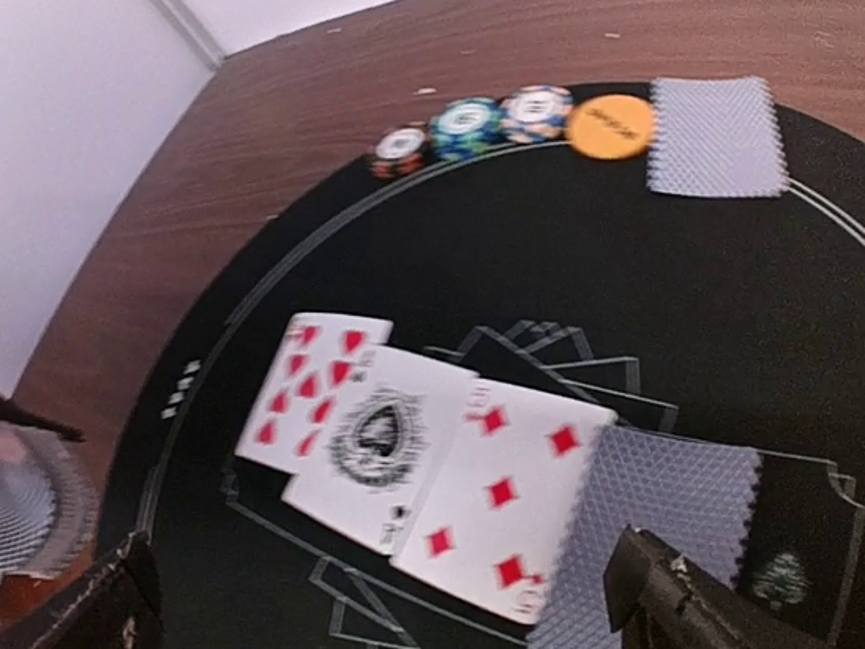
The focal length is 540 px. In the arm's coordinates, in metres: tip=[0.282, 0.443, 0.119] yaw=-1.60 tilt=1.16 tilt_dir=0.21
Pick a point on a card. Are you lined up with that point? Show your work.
Card: pixel (366, 469)
Where the gripper would land if lowered straight down: (526, 602)
Offset right in the picture ≈ -0.062 m
Offset up in the picture ≈ 0.063 m
Picture right, in the arm's axes = (cos(yaw), sin(yaw)) = (cos(-1.60), sin(-1.60)) = (-0.029, -1.000)
Picture up, in the arm's axes = (-sin(yaw), cos(yaw)) = (1.000, -0.029)
Move = offset right · picture right + offset up · picture up = -0.062 · (-0.029, -1.000) + 0.063 · (1.000, -0.029) = (0.065, 0.060) m
New position = tip + move = (0.282, 0.443) + (0.065, 0.060) = (0.347, 0.503) m
Length of the move = √(0.065² + 0.060²) = 0.088 m
Lined up (within 0.02 m)? 0.088 ≥ 0.02, so no
